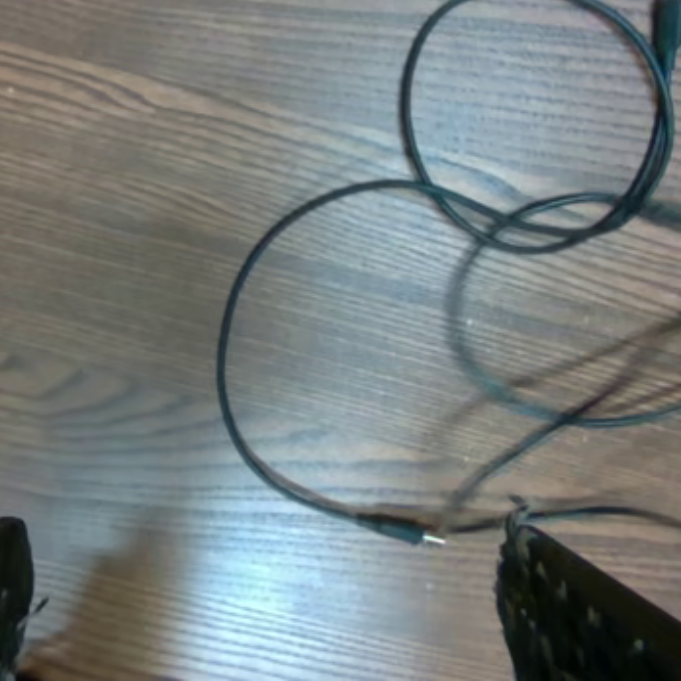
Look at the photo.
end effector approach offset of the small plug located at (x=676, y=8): 28.6 centimetres
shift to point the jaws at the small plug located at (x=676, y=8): 20.4 centimetres to the right, 7.8 centimetres up
